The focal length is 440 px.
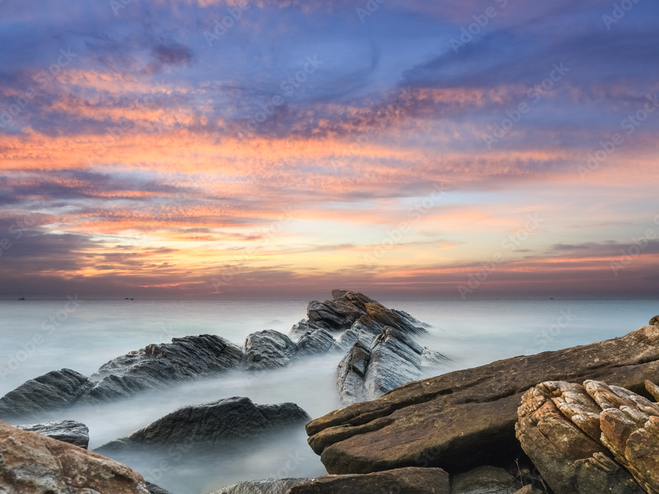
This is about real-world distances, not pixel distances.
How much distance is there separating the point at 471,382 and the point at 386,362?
8.40 meters

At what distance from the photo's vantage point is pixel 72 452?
17.1 feet

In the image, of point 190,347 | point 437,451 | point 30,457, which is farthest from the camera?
point 190,347

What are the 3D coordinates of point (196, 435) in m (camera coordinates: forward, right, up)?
(12.19, -3.72, -5.30)

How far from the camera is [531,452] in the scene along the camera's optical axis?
7.26m

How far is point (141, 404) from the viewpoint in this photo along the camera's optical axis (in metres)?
17.0

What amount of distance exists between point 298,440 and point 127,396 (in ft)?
28.2

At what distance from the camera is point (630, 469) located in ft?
20.6

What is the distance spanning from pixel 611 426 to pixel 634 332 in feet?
18.2

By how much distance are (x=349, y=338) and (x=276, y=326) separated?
25.3 metres

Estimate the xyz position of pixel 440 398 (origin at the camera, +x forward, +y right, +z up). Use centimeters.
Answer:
(1032, 261, -358)

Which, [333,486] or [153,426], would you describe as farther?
[153,426]

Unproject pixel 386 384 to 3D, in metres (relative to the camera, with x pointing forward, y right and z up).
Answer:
(16.02, 2.08, -5.05)

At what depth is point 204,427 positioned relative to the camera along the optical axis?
40.3 feet

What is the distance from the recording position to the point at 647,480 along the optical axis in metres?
6.03

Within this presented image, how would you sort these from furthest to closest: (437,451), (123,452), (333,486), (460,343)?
(460,343)
(123,452)
(437,451)
(333,486)

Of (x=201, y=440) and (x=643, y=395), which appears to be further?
(x=201, y=440)

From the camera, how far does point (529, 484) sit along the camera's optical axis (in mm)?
7431

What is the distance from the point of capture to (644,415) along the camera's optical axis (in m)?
6.45

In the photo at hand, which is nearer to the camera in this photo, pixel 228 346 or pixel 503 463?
pixel 503 463

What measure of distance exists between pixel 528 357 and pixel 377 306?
28.3m

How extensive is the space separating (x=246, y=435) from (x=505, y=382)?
725 centimetres

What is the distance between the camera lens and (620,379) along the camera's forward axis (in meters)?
9.29
